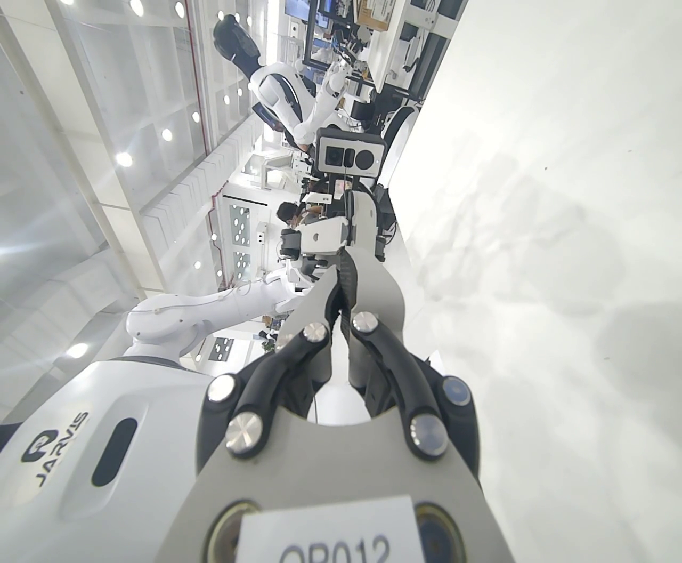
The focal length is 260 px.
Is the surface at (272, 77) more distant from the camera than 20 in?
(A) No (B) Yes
(B) Yes
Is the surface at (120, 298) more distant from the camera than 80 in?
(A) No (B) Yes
(B) Yes
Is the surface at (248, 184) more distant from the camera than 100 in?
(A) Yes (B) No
(A) Yes
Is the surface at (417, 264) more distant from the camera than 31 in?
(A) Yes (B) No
(B) No
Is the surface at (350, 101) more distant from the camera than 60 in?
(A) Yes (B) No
(A) Yes
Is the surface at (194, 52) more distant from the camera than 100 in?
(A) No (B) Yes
(B) Yes
